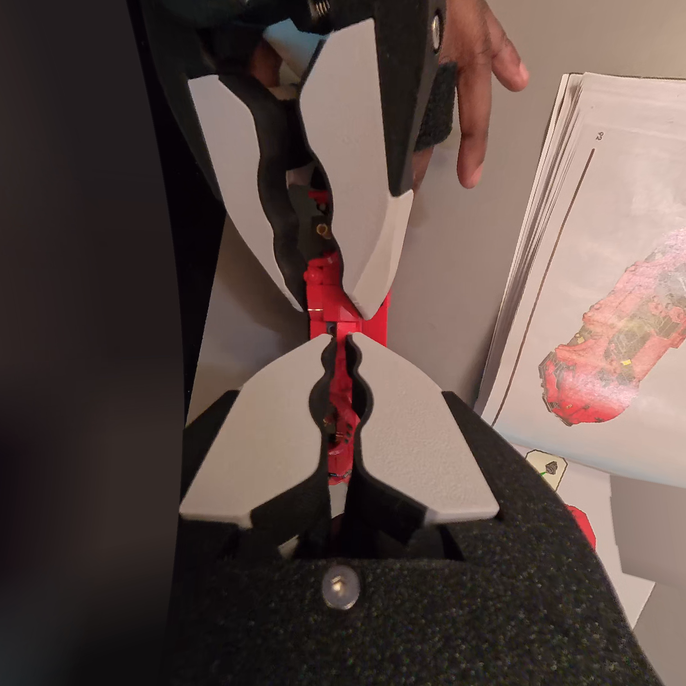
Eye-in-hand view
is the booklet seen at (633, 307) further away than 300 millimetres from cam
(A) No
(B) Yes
A
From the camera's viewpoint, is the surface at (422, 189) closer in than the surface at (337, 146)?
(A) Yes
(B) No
B
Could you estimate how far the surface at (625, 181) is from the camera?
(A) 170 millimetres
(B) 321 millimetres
A
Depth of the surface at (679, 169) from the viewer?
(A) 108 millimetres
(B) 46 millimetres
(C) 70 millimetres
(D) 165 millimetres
D
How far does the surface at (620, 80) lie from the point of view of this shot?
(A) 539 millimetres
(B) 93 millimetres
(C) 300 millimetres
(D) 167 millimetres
D
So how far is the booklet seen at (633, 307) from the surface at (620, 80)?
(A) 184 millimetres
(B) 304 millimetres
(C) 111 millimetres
C
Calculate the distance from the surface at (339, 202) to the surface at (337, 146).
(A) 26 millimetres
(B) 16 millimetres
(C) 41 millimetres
B
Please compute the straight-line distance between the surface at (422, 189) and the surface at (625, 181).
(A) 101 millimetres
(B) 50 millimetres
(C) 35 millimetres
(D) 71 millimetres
A
